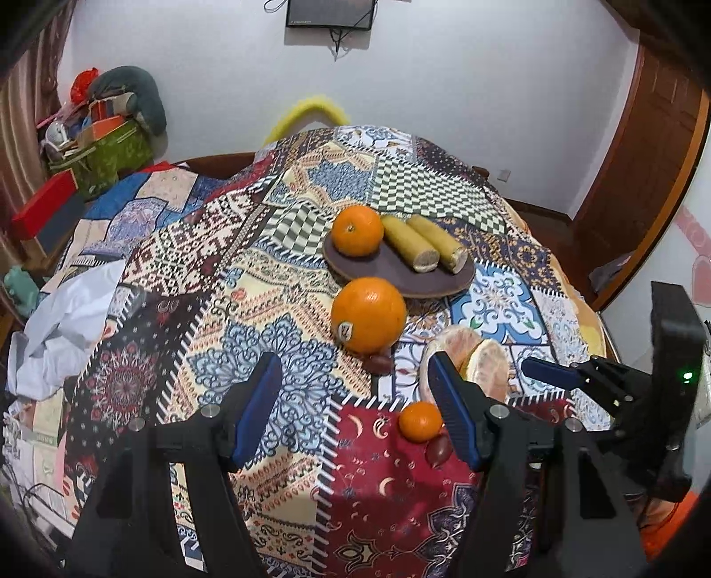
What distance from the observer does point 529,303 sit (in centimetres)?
30.9

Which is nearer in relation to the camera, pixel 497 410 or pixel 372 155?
pixel 497 410

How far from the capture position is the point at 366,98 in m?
1.181

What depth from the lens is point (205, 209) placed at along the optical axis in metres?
0.336

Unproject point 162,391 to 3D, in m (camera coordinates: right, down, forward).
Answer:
(-0.160, 0.087, 0.172)

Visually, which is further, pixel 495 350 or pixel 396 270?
pixel 396 270

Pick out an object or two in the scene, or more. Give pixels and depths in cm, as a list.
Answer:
- dark date (379, 363): 23.0 cm
- patchwork cloth (276, 303): 26.6 cm

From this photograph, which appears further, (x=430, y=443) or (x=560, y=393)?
(x=560, y=393)

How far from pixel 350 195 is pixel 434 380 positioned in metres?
0.401

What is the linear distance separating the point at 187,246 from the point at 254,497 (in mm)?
306

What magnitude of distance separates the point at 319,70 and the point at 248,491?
1.513m

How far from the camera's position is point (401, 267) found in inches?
13.14

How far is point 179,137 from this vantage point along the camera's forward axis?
45.45 inches

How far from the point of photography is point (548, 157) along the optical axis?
4.662 feet

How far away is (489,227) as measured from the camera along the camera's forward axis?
45.5 cm

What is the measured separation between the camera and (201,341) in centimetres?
21.1

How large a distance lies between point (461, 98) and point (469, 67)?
0.209 m

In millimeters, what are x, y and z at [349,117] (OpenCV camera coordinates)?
(-38, -902, 1257)
